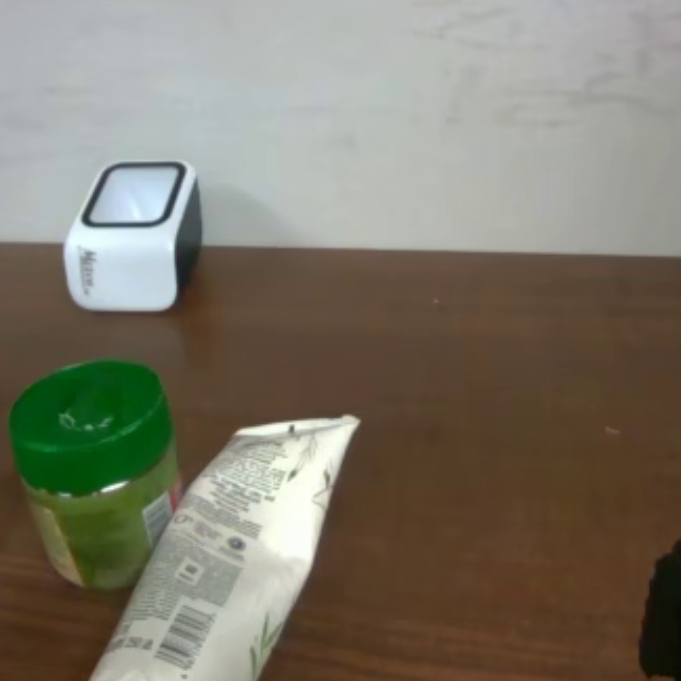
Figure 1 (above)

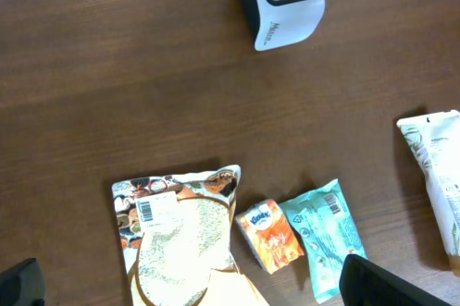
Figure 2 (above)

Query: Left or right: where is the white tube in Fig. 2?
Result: right
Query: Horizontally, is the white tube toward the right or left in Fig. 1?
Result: left
